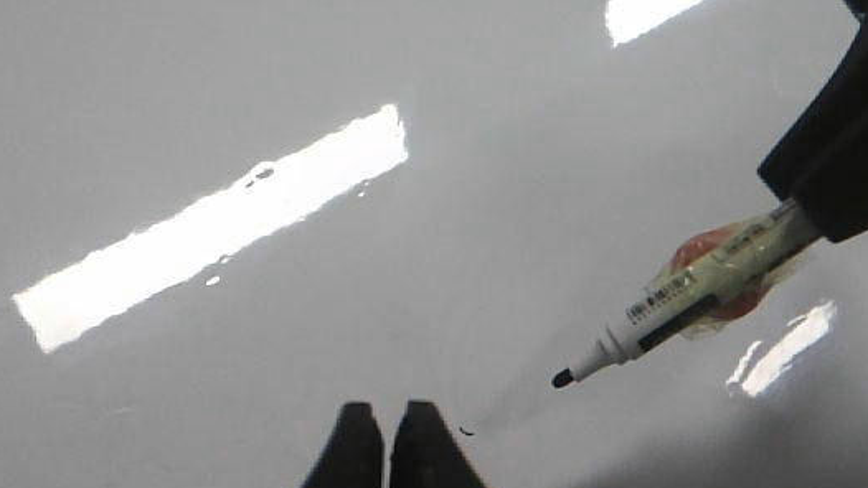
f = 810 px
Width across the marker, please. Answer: 1.5 cm.
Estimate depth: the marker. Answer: 24.2 cm.
